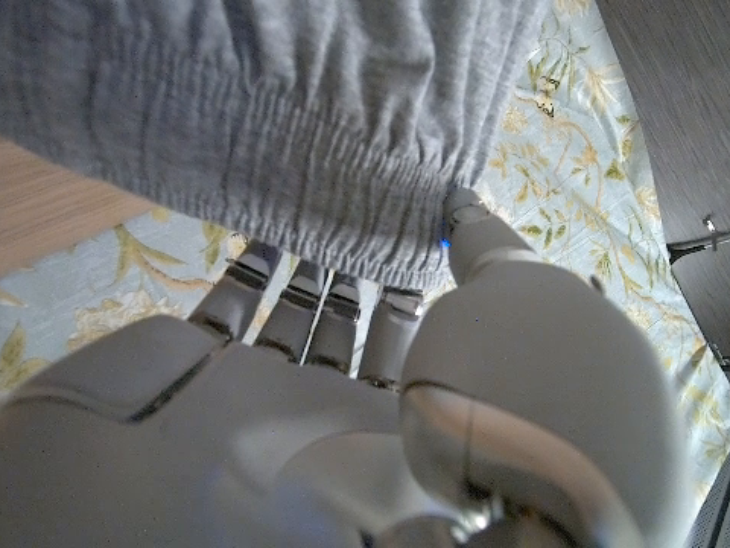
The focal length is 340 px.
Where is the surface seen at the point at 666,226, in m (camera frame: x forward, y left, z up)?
(1.610, -1.387, 0.201)

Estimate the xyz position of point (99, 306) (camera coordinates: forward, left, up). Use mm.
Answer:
(318, 257, -29)

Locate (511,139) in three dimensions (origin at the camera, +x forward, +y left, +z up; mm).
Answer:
(636, -268, 227)

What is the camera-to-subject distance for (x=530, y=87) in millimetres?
692

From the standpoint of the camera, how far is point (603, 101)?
2.394 ft

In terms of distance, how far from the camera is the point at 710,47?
50.73 inches

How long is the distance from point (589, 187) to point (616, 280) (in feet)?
0.586

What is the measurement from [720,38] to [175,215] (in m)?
1.851

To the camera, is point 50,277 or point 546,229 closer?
point 50,277

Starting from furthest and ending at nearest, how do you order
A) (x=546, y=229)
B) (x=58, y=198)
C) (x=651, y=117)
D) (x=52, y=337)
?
(x=651, y=117), (x=546, y=229), (x=52, y=337), (x=58, y=198)

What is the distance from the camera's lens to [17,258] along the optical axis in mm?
281

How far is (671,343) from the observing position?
692 millimetres

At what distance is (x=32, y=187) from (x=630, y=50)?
194.7cm

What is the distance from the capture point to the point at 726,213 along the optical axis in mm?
1446

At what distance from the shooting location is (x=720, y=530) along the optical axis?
3.838 ft

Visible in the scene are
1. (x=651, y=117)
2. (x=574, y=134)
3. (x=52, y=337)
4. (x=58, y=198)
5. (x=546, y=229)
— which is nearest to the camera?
(x=58, y=198)

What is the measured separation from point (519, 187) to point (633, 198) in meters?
0.325

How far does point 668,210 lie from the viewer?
1.582 m

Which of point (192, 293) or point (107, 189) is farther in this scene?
point (192, 293)

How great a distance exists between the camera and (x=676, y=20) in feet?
4.319

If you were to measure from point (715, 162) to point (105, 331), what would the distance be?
2022mm

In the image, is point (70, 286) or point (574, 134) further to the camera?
point (574, 134)

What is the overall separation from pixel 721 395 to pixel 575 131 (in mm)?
587
